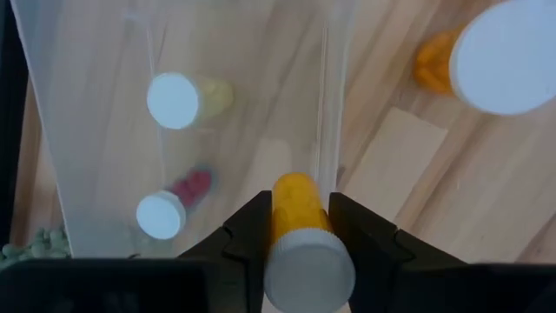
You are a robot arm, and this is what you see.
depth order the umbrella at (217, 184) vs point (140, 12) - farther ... No umbrella in this image.
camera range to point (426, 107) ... 18.1 centimetres.
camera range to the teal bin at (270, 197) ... Not in this picture.
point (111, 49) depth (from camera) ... 19.2 centimetres.
